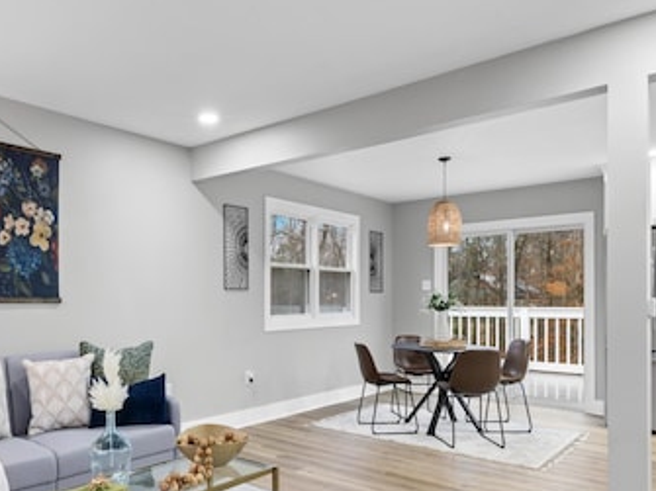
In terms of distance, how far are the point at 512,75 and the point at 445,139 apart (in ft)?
5.63

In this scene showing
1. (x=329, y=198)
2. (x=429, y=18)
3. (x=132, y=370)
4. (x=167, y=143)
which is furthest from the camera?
(x=329, y=198)

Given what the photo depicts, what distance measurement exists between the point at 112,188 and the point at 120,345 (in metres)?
1.23

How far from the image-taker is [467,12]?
3.00 m

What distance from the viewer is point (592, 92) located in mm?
3236

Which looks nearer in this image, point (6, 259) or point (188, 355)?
point (6, 259)

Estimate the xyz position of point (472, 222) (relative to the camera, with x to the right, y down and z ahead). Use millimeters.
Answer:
(1735, -242, 7574)

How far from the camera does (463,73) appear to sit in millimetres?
3611

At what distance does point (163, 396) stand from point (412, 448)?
223 centimetres

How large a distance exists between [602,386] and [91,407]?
18.1 ft

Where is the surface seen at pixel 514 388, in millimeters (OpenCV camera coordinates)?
(2252, 1818, 7347)

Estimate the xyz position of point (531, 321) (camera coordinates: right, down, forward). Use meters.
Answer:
(2.39, 0.97, 7.27)

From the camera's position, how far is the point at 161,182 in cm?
472

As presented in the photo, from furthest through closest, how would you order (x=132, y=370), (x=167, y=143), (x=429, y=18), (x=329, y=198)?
(x=329, y=198), (x=167, y=143), (x=132, y=370), (x=429, y=18)

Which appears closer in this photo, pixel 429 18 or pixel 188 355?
pixel 429 18

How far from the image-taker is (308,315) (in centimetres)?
646

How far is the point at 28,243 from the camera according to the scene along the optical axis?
3586 millimetres

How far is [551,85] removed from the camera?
3.31 meters

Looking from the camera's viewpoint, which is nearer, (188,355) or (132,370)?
(132,370)

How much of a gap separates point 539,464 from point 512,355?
1.35 meters

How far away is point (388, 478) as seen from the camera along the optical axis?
151 inches

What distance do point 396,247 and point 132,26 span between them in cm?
572

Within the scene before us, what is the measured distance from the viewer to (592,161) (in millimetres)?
6148
